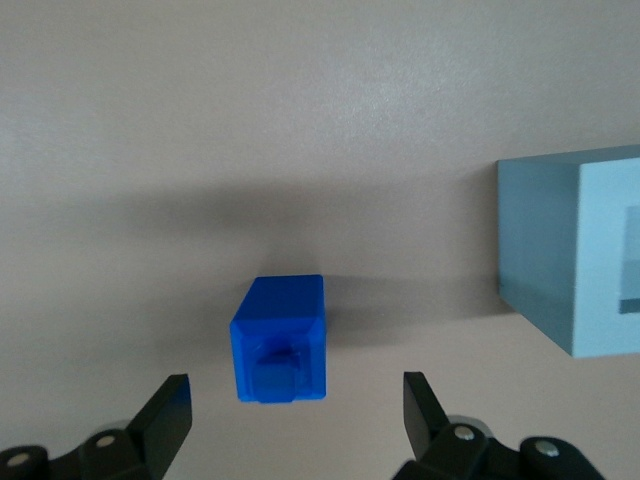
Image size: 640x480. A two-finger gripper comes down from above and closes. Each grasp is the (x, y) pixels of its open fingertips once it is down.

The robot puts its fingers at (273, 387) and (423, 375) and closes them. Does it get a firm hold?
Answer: No

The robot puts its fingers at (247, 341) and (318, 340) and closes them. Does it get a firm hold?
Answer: No

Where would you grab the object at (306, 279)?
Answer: [[220, 344], [346, 337]]

